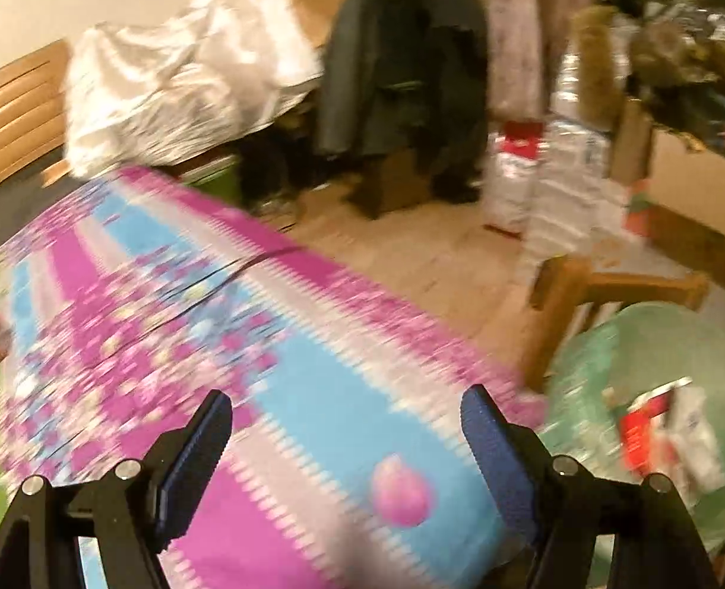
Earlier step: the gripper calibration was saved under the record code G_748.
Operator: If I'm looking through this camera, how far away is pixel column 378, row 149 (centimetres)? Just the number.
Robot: 111.8
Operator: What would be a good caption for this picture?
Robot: An open gripper reaches over a colourful floral and striped cloth in a cluttered room.
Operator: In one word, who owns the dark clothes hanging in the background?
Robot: Unknown
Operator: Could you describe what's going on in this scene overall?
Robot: A two-fingered gripper is held open over a surface covered with a brightly patterned cloth, where a rounded pink object lies. Around it is a cluttered room with a wooden floor, dark hanging clothes, wrapped items and a green plastic bag holding some litter.
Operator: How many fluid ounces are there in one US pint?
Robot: 16 US fluid ounces
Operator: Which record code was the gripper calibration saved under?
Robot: G_748
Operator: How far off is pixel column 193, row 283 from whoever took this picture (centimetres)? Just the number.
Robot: 35.7
